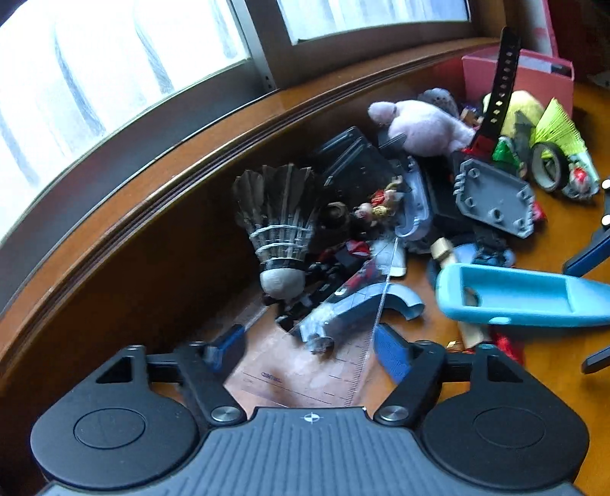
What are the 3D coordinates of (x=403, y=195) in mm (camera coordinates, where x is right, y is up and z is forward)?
(67, 48, 199)

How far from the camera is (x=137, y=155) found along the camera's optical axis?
248mm

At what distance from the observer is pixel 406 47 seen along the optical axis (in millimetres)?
380

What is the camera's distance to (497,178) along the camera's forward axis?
174 millimetres

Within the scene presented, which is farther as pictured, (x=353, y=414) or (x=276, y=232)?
(x=276, y=232)

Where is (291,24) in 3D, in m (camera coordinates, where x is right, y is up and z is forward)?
(-0.036, 0.427, 0.383)

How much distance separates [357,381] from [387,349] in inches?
1.75

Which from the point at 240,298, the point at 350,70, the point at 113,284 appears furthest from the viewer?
the point at 350,70

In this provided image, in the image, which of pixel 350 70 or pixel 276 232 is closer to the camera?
pixel 276 232

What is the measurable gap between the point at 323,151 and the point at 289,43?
0.18 m

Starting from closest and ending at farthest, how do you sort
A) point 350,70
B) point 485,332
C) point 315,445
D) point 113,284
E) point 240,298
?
point 315,445, point 485,332, point 113,284, point 240,298, point 350,70

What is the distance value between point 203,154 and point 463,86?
0.39 meters

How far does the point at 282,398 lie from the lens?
15.5cm

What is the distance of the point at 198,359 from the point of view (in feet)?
0.29

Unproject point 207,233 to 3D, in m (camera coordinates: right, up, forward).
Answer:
(-0.075, 0.020, 0.196)

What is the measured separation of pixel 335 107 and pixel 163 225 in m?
0.17

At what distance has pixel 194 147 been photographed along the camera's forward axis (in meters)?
0.22

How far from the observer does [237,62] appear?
10.98 inches

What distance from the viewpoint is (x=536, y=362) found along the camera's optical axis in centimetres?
12.1

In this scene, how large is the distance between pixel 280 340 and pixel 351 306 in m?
0.06

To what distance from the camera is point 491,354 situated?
0.08m

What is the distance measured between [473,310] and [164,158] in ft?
0.90

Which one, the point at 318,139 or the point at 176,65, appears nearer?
the point at 318,139
